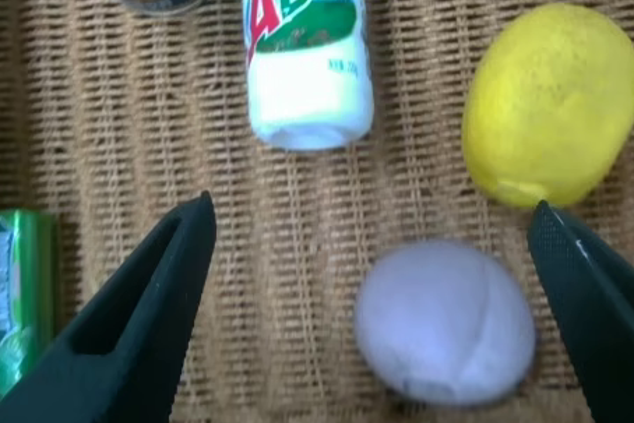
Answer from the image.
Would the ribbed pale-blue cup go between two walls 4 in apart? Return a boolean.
ribbed pale-blue cup not visible
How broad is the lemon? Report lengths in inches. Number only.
2.3
